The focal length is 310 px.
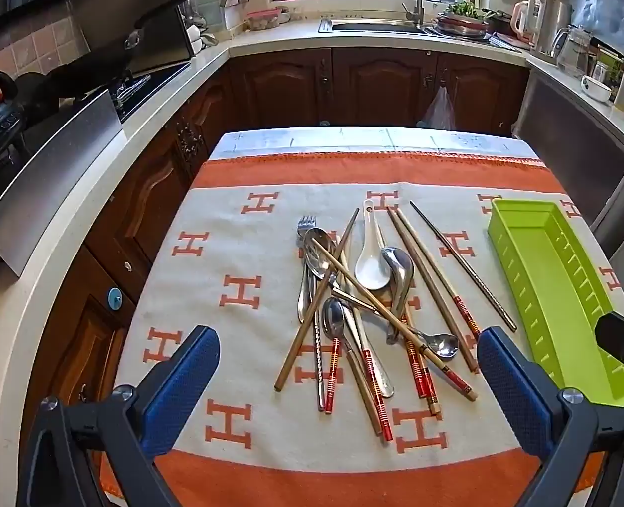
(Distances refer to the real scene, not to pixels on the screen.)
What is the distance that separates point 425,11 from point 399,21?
6.03 inches

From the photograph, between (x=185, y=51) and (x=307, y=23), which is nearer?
(x=185, y=51)

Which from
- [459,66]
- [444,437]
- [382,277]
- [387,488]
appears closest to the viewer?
[387,488]

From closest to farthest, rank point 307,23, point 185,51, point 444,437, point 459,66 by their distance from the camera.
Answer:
1. point 444,437
2. point 185,51
3. point 459,66
4. point 307,23

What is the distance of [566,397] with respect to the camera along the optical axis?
5.5cm

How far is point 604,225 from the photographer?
531 mm

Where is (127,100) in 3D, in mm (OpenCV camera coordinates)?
(-473, -370, 593)

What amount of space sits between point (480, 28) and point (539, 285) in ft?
3.704

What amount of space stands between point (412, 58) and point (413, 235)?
0.808 m

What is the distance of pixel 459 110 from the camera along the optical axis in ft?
3.159

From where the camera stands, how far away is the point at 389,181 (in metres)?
0.446

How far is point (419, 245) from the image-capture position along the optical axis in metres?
0.362

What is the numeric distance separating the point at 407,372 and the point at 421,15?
143.2cm

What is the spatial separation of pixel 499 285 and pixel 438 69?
2.921ft

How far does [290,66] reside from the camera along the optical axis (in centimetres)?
88.7

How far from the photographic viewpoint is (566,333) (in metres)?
0.255

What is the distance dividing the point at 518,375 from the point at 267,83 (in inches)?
42.87

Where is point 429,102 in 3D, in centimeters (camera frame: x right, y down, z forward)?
(41.7, -55.1, 95.8)

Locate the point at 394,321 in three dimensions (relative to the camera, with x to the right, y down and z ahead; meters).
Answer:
(0.079, 0.067, 0.285)

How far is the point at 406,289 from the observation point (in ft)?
1.009

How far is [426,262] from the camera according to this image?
0.347 meters

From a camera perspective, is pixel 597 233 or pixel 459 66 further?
pixel 459 66
